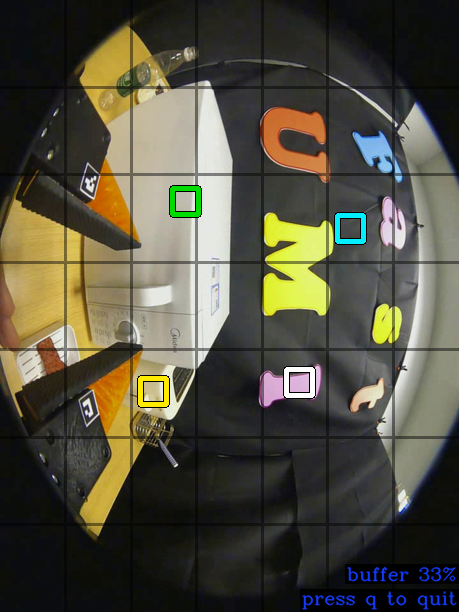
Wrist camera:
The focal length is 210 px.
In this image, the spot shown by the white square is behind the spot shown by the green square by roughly 509 mm.
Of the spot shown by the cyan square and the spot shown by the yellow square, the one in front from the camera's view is the spot shown by the yellow square.
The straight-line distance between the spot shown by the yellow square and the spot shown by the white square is 613 mm.
